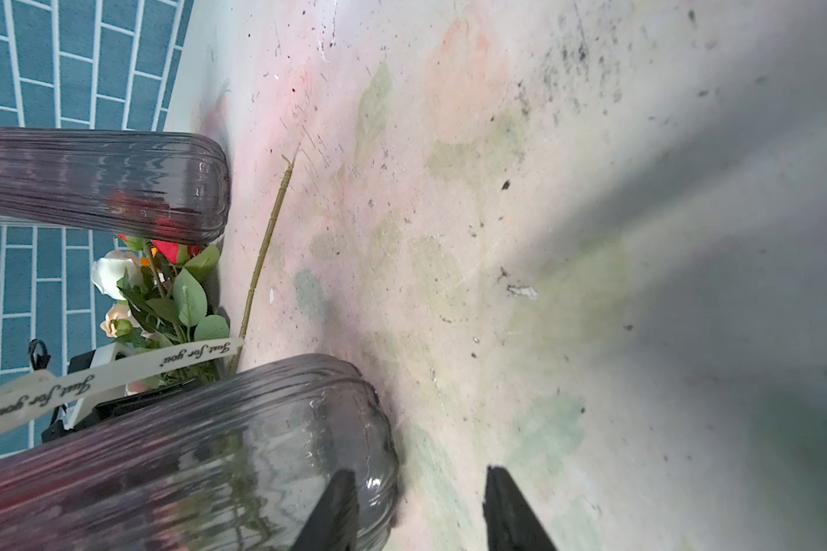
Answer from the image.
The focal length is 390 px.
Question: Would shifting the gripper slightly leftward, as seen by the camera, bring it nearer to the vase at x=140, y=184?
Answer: yes

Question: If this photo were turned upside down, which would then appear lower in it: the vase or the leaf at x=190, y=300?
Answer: the vase

